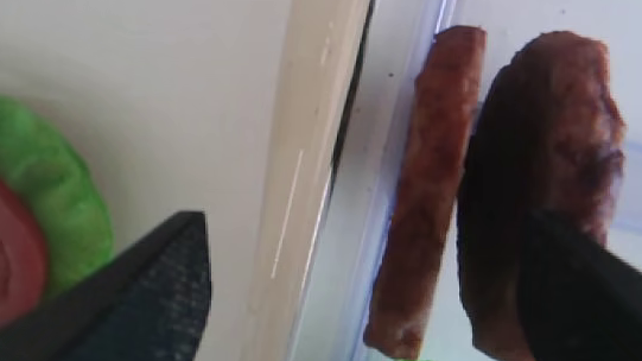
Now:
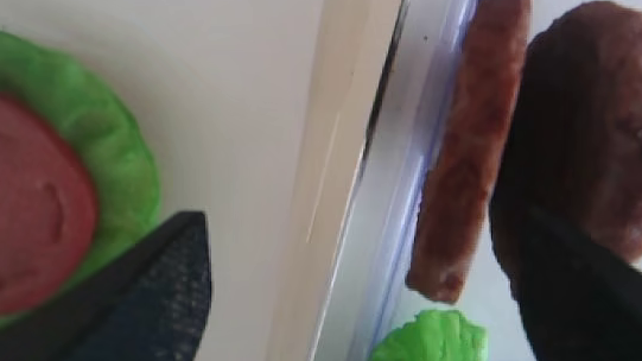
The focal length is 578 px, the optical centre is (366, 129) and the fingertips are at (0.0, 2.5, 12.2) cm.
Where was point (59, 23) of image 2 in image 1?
[13, 68]
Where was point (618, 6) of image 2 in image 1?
[576, 36]
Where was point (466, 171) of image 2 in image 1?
[420, 220]
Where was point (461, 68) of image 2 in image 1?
[414, 109]
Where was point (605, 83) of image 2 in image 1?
[554, 110]
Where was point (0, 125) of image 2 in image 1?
out of view
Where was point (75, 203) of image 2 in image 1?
[23, 258]
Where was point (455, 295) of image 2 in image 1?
[414, 352]
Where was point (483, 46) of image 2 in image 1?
[435, 86]
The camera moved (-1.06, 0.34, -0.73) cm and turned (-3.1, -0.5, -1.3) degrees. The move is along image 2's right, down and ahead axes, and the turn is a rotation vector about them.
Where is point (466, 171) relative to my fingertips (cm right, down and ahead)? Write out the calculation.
In image 1: (420, 220)
Lens distortion: small
Corrected for the turn = (420, 220) rotated by (3.1, 0.5, 1.3) degrees = (423, 190)
Disparity in x = 423 − 466 = -43 px
Pixels from centre = 423 − 366 = 57 px
Depth = (focal length × move right − pixels from centre × move ahead) / disparity = (578 × (-1.06) − 57 × (-0.73)) / (-43) = (-612.68 − (-41.61)) / (-43) = -571.07 / (-43) = 13.3 cm
Right of the camera = (x − centre x) × depth / focal length = (466 − 366) × 13.3 / 578 = 2.3 cm
Down from the camera = (y − centre y) × depth / focal length = (171 − 129) × 13.3 / 578 = 1.0 cm
From the fingertips = (right, down, depth) − fingertips = (2.3, 1.0, 13.3) − (0.0, 2.5, 12.2) = (2.3, -1.5, 1.1) cm
Between the fingers? no
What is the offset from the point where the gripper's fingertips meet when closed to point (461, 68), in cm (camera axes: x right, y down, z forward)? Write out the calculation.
In image 1: (414, 109)
Lens distortion: small
Corrected for the turn = (414, 109) rotated by (3.1, 0.5, 1.3) degrees = (420, 79)
Disparity in x = 420 − 461 = -41 px
Pixels from centre = 420 − 366 = 54 px
Depth = (focal length × move right − pixels from centre × move ahead) / disparity = (578 × (-1.06) − 54 × (-0.73)) / (-41) = (-612.68 − (-39.42)) / (-41) = -573.26 / (-41) = 14.0 cm
Right of the camera = (x − centre x) × depth / focal length = (461 − 366) × 14.0 / 578 = 2.3 cm
Down from the camera = (y − centre y) × depth / focal length = (68 − 129) × 14.0 / 578 = -1.5 cm
From the fingertips = (right, down, depth) − fingertips = (2.3, -1.5, 14.0) − (0.0, 2.5, 12.2) = (2.3, -4.0, 1.8) cm
Between the fingers? no
